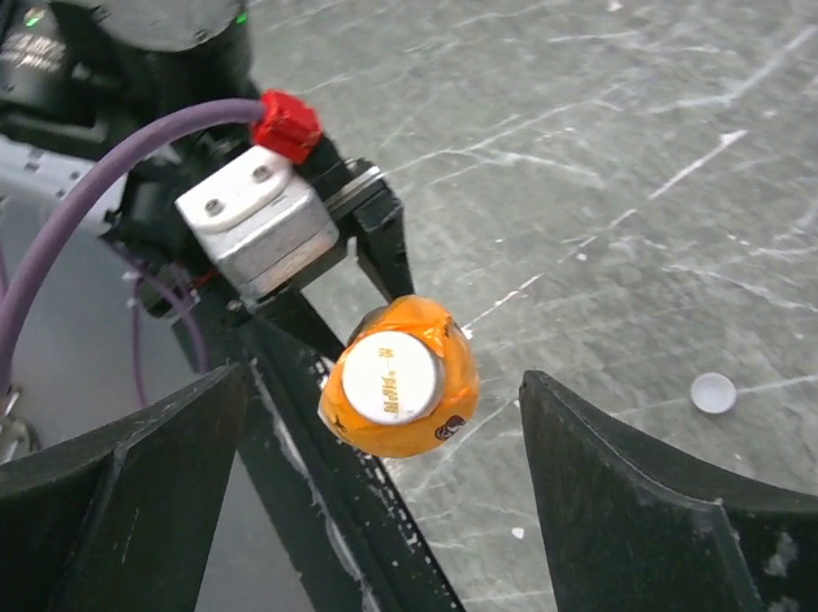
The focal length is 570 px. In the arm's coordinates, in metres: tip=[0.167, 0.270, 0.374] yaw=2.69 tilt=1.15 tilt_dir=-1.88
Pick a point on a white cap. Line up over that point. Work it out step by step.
White cap: pixel (393, 377)
Where the gripper would land: (417, 393)
Offset right in the image ≈ -0.007 m
Offset up in the image ≈ 0.005 m
Image right, in the arm's axes = (cos(yaw), sin(yaw)) = (cos(2.69), sin(2.69)) = (-0.900, 0.436)
Image up, in the arm's axes = (-sin(yaw), cos(yaw)) = (-0.436, -0.900)
Move = offset right × image right + offset up × image up = -0.007 × (-0.900, 0.436) + 0.005 × (-0.436, -0.900) = (0.004, -0.008) m
New position = tip + move = (0.167, 0.270) + (0.004, -0.008) = (0.171, 0.262) m
Length of the move = √(0.004² + (-0.008)²) = 0.009 m
Already lined up (within 0.02 m)? 0.009 < 0.02, so yes
